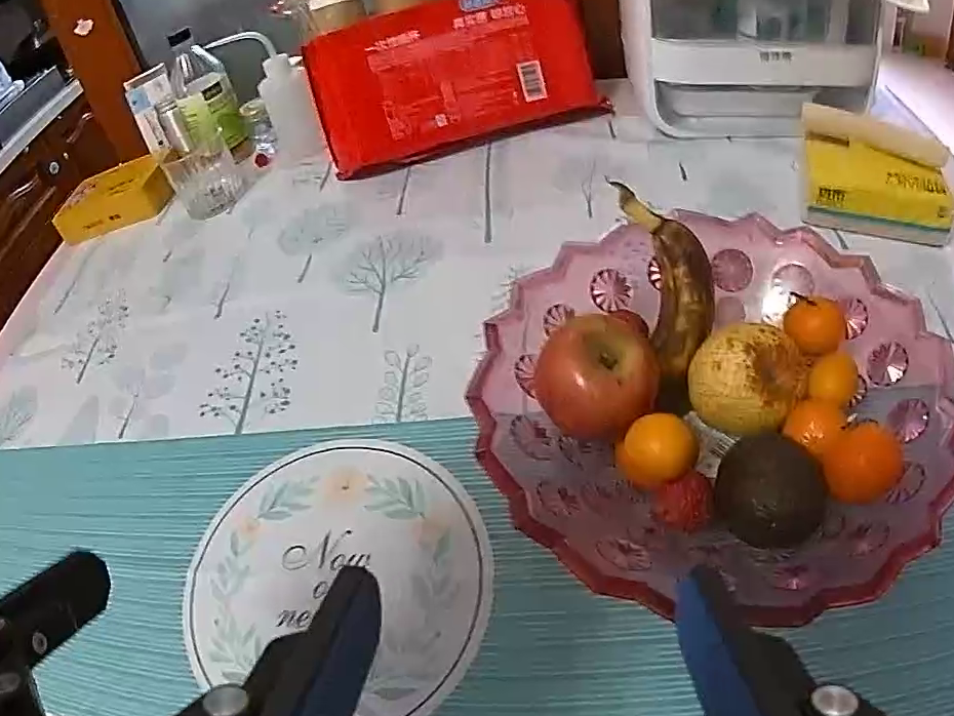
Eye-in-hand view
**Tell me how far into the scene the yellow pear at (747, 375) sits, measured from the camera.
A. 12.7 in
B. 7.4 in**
A

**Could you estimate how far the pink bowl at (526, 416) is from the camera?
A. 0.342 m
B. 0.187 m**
A

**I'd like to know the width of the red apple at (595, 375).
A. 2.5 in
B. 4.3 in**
A

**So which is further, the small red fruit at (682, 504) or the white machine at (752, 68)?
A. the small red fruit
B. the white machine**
B

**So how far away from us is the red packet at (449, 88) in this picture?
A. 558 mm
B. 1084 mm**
A

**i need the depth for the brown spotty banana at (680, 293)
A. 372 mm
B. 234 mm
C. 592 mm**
A

